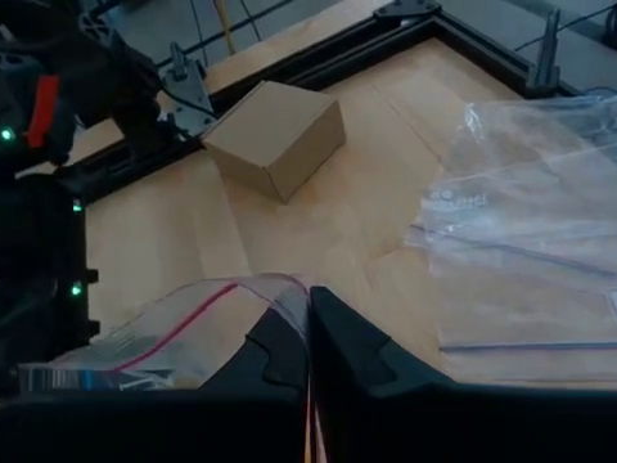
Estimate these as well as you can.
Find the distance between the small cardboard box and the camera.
~15.8 in
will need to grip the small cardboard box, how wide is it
~4.8 in
